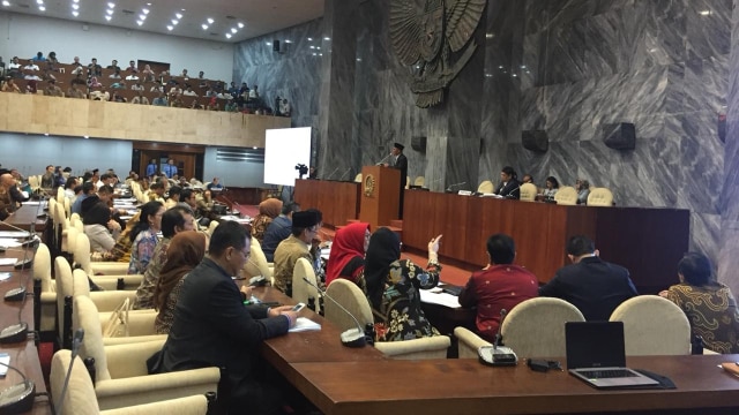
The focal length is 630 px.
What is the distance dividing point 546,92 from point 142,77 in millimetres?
14332

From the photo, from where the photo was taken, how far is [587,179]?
33.0ft

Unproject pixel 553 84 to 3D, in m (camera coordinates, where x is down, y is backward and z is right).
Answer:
(-2.14, -10.91, 3.20)

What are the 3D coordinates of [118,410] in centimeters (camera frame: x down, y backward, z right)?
(69, -214, -86)

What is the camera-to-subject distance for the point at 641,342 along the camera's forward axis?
3225mm

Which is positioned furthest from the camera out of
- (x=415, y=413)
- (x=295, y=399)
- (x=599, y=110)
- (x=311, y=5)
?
(x=311, y=5)

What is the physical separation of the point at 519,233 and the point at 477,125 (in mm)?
4278

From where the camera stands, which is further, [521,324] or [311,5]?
[311,5]

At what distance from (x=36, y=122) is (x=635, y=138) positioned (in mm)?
15782

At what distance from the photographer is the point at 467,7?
1077 cm

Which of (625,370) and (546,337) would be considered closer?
(625,370)

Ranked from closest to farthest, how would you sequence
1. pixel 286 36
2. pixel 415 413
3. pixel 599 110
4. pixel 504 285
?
pixel 415 413
pixel 504 285
pixel 599 110
pixel 286 36

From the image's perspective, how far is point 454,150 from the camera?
451 inches

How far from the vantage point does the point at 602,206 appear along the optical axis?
6637mm

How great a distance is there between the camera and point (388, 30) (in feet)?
49.3

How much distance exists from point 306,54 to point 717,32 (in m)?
13.4

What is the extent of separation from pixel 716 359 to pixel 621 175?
23.4 feet

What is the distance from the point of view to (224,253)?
2787 millimetres

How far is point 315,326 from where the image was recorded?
117 inches

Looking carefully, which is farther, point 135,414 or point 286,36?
point 286,36

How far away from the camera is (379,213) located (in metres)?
10.2

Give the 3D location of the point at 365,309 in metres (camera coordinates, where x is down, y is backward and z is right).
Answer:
(0.50, -3.09, -0.02)

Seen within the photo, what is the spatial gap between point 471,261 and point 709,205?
3.05 metres
